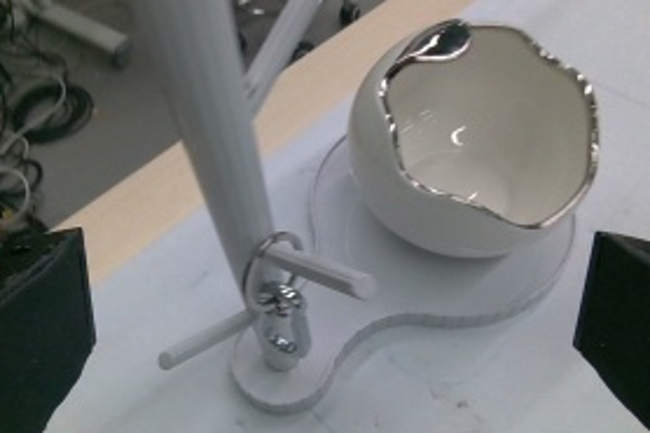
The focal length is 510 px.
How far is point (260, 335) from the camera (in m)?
0.246
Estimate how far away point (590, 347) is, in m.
0.092
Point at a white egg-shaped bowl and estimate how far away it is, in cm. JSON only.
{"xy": [473, 125], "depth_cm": 32.0}
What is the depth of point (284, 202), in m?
0.348
